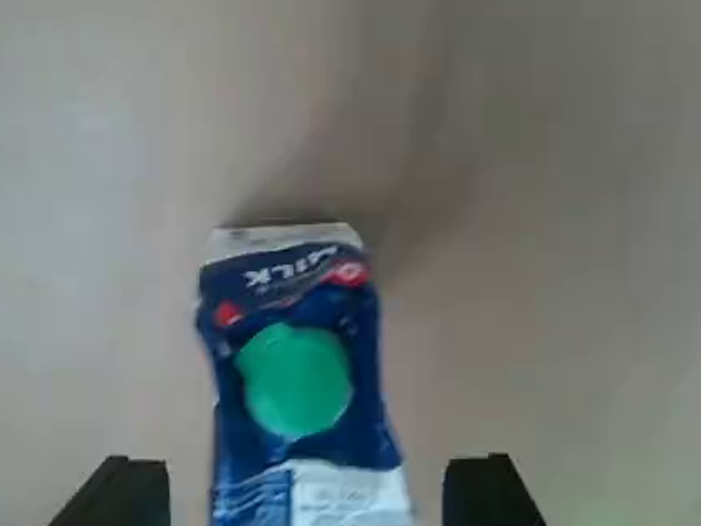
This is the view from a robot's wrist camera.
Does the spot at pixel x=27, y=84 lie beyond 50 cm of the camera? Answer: no
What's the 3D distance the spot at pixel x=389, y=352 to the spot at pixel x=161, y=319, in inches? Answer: approx. 5.5 in
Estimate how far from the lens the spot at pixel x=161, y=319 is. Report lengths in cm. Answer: approx. 38.0 cm
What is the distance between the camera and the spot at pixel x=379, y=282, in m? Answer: approx. 0.390 m
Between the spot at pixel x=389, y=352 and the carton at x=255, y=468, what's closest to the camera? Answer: the carton at x=255, y=468
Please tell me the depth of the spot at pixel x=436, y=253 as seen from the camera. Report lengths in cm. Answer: approx. 39.0 cm
